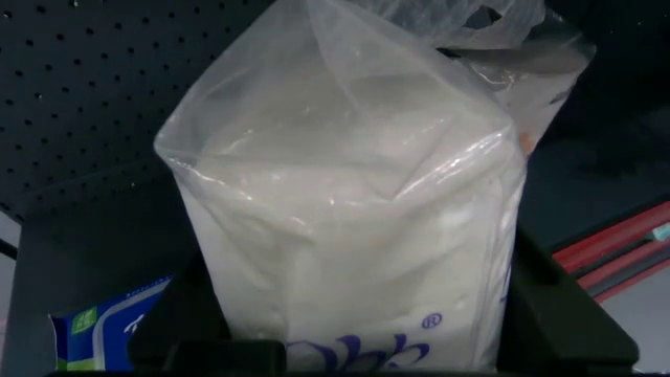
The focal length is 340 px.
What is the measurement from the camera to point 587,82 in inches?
23.64

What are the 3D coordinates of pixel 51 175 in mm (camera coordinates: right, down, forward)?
(-340, -24, 412)

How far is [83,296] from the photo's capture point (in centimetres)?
37.4

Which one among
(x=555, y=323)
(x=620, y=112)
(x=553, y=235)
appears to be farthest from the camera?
(x=620, y=112)

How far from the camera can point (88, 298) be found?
37.3cm

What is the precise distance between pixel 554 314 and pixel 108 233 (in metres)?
0.48

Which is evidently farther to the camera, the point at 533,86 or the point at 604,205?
the point at 604,205

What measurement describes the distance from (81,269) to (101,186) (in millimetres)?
111

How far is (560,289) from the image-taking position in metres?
0.09

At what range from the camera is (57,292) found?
37.9 centimetres

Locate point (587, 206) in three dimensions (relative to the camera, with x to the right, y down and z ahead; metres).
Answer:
(0.332, 0.015, 0.460)

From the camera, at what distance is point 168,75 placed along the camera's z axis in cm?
38.5

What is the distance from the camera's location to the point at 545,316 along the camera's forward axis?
8.1cm

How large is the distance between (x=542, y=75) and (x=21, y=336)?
597mm

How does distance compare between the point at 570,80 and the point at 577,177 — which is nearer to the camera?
the point at 570,80

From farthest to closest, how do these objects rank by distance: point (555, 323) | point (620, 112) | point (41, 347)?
point (620, 112) > point (41, 347) > point (555, 323)

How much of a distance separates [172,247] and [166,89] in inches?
7.24

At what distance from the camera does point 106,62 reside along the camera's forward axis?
352 mm

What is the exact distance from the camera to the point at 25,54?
32.2cm

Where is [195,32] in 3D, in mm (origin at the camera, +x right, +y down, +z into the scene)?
(-150, -172, 366)

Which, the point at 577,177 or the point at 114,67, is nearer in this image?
the point at 114,67

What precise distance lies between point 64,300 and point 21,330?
4.2 centimetres

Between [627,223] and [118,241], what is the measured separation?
25.44 inches
